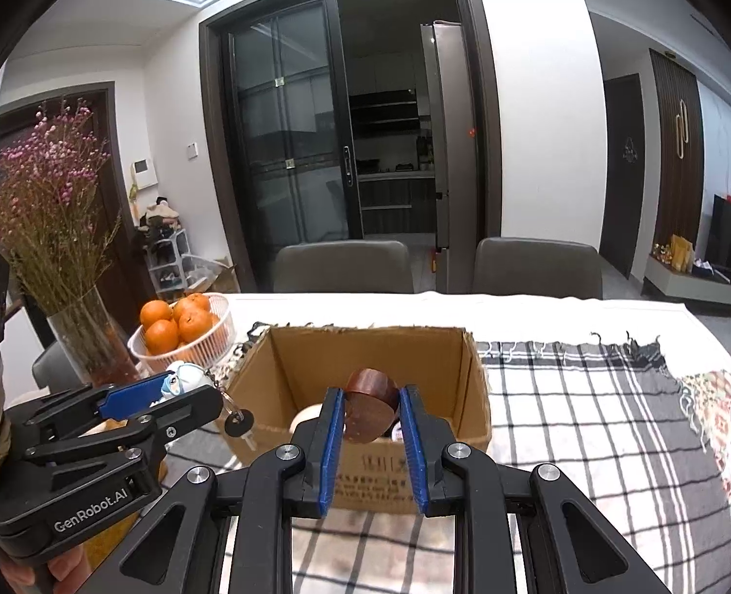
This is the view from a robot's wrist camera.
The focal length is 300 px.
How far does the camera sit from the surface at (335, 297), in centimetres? ~71.8 centimeters
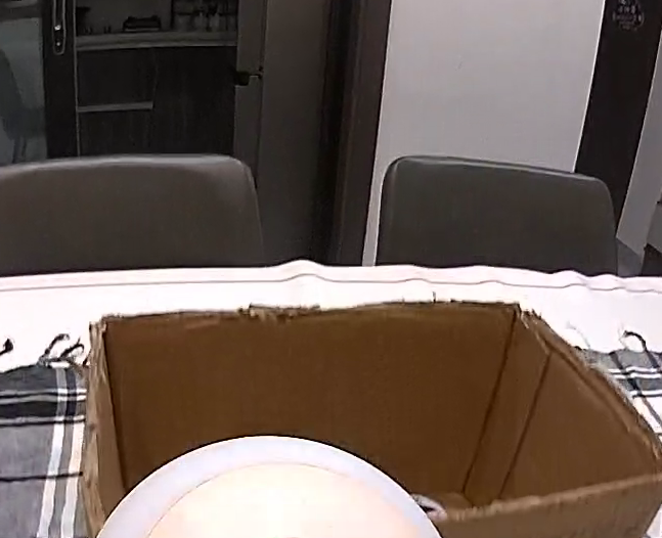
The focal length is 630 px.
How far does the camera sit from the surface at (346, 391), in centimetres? ~33.5 centimeters
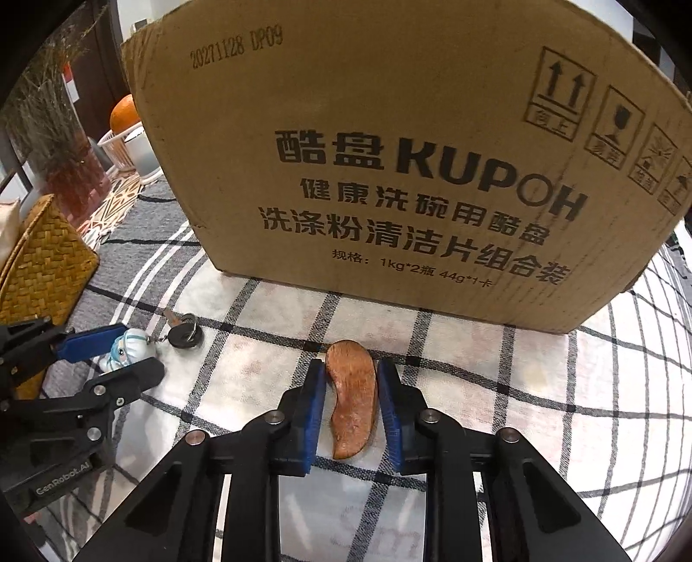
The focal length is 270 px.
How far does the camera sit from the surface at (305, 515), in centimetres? ~9.0 centimeters
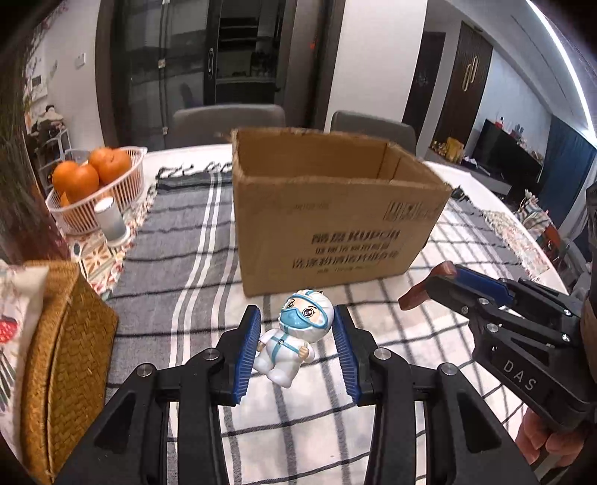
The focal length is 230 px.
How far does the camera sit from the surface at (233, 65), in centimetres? ~242.6 centimeters
